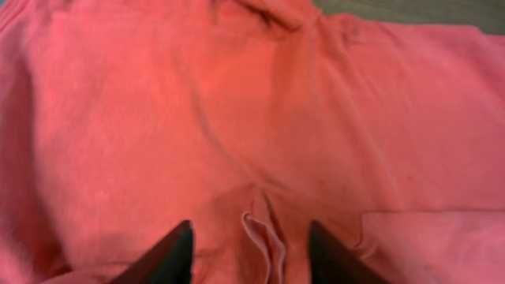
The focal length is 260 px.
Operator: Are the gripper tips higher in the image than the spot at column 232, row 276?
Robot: Yes.
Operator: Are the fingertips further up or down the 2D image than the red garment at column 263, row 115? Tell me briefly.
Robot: The fingertips are further down in the 2D image.
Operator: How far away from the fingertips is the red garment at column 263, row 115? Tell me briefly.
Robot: Close to 11 cm.
